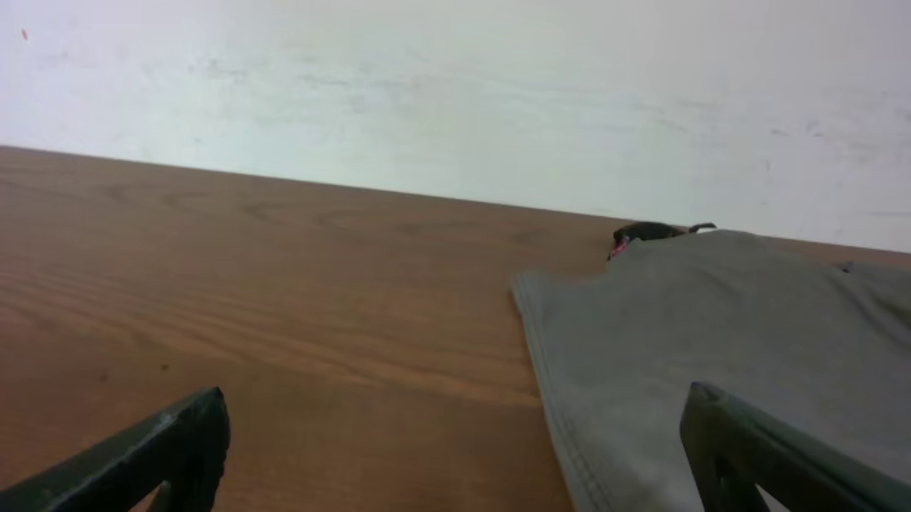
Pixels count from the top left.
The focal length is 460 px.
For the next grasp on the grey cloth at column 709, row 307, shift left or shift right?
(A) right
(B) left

A

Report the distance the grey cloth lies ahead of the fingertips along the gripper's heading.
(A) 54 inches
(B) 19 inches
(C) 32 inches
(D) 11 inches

D

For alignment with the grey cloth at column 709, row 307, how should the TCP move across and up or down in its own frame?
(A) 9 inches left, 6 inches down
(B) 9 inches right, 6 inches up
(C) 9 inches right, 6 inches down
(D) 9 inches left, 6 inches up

C

